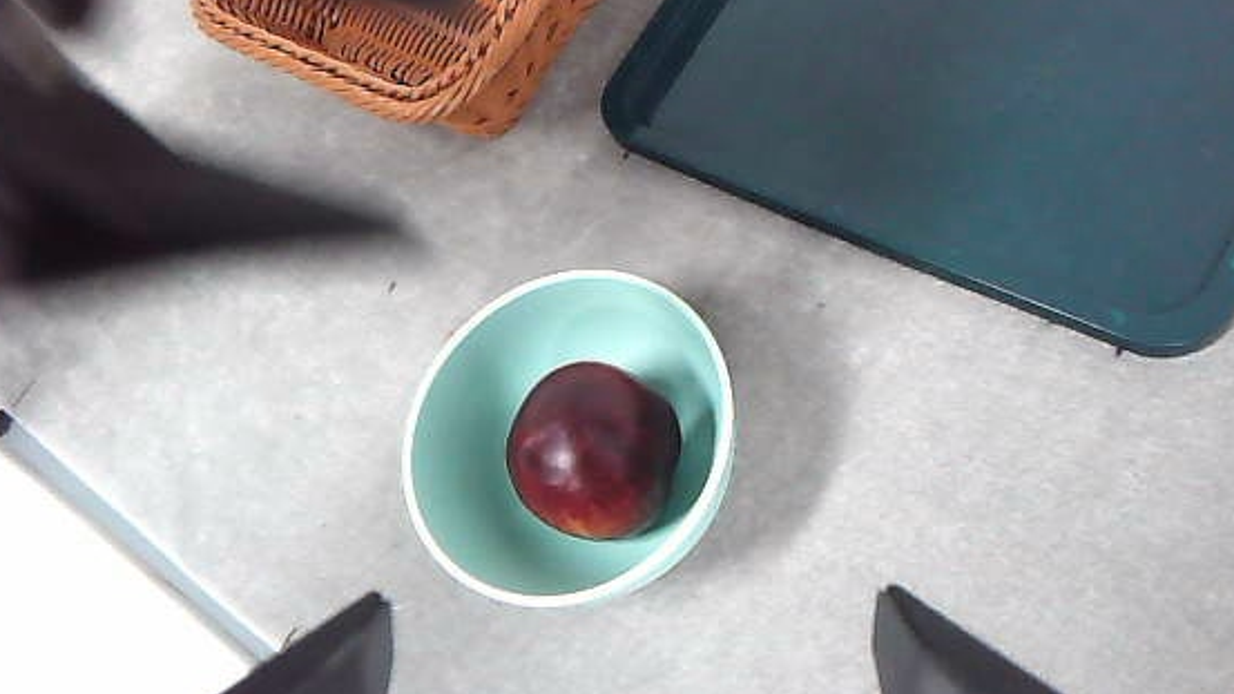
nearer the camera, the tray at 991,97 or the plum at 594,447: The plum.
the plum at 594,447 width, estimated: 59 mm.
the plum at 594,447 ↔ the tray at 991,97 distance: 209 mm.
